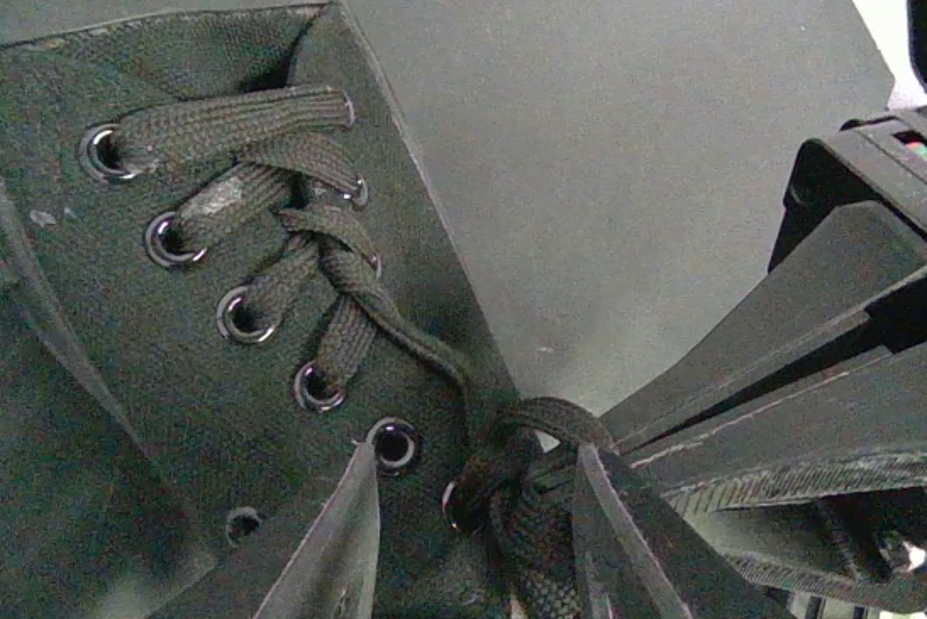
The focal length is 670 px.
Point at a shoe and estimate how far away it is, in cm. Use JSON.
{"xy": [170, 150], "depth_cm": 10.3}
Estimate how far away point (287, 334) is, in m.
0.109
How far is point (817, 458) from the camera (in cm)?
9.4
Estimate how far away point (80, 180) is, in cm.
10.0
